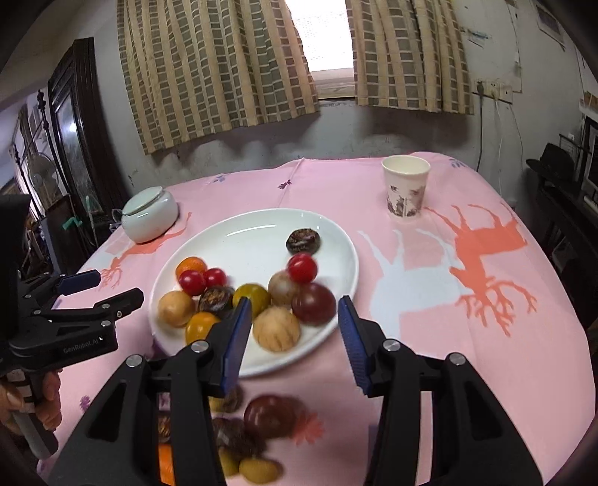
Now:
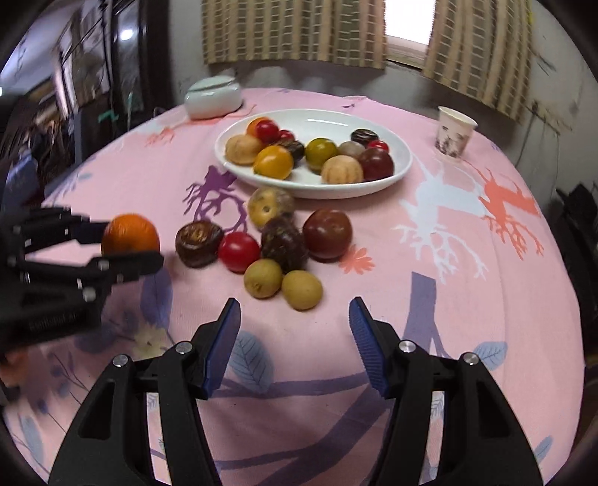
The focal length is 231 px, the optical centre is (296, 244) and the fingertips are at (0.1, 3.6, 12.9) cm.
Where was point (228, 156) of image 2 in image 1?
[162, 321]
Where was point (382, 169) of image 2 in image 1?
[318, 312]
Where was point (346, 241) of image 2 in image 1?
[287, 425]
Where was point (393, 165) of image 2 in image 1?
[332, 299]
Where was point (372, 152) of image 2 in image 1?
[304, 292]
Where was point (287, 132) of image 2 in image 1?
[216, 270]
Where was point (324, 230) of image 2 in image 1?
[260, 425]
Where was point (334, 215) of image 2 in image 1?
[267, 408]
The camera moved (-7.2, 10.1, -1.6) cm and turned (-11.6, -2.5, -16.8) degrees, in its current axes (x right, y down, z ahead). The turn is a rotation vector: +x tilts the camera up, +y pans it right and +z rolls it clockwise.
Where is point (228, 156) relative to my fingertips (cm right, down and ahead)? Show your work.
In image 1: (162, 321)
Lens distortion: too large to triangulate
Depth by eye ~ 24.9 cm
Right of the camera ~ -7.9 cm
Down from the camera ~ -10.4 cm
Offset = (right, down, depth) - fingertips = (-7.9, -10.4, 24.9) - (0.1, 3.6, 12.9) = (-8.0, -14.0, 12.0) cm
Between the fingers? no
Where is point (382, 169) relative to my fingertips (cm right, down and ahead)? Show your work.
In image 1: (318, 312)
Lens distortion: too large to triangulate
Depth by eye ~ 21.4 cm
Right of the camera ~ 8.8 cm
Down from the camera ~ -7.6 cm
Offset = (right, down, depth) - fingertips = (8.8, -7.6, 21.4) - (0.1, 3.6, 12.9) = (8.7, -11.2, 8.5) cm
Between the fingers? no
